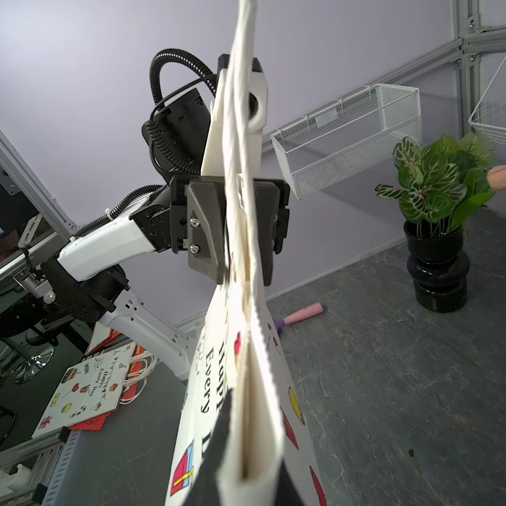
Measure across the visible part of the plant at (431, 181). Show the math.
Actual size: about 19.7 cm
Edges: (400, 209), (482, 137)
Size in the image = sqrt((482 - 400)^2 + (209 - 137)^2) = 109 px
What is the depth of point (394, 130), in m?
0.532
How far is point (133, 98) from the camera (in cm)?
62.4
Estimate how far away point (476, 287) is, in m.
0.585
